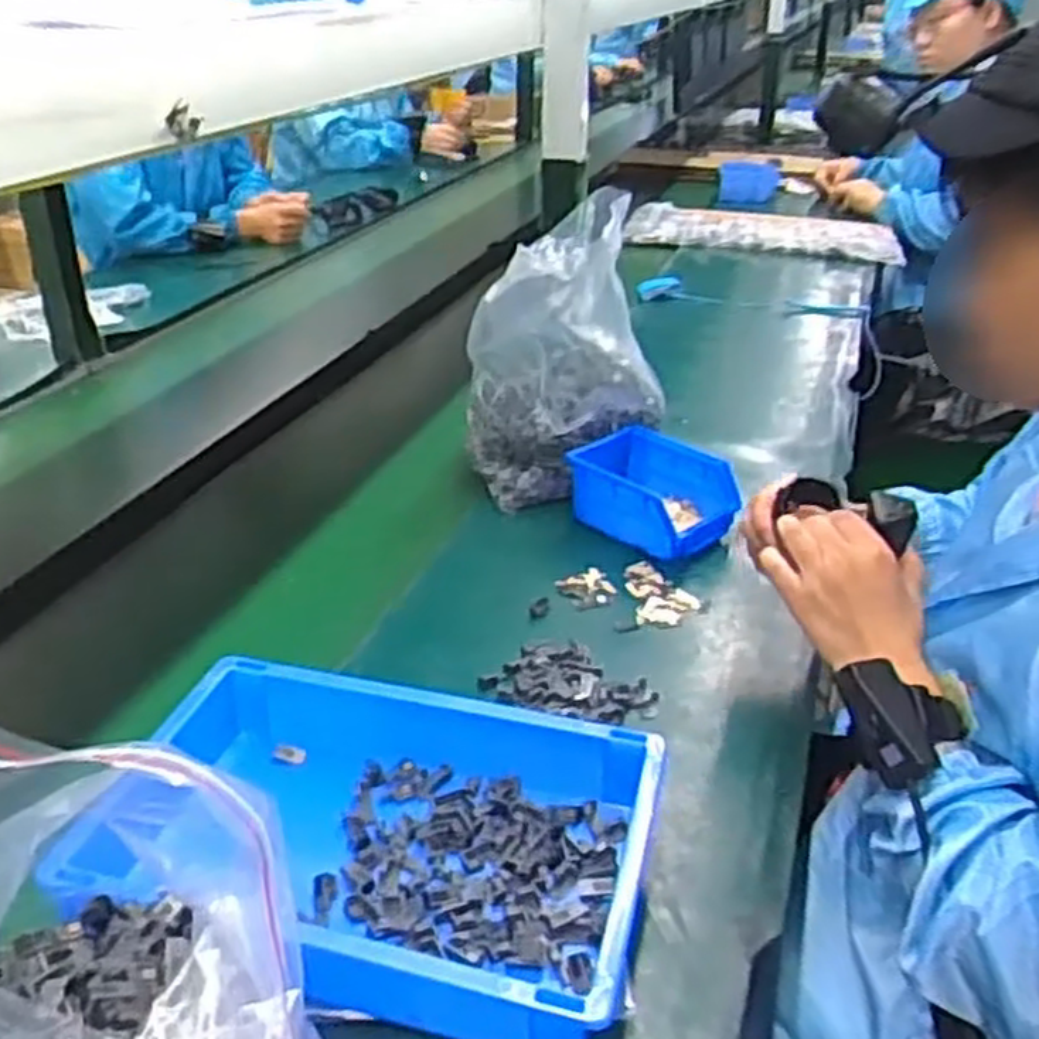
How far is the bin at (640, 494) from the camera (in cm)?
105.7
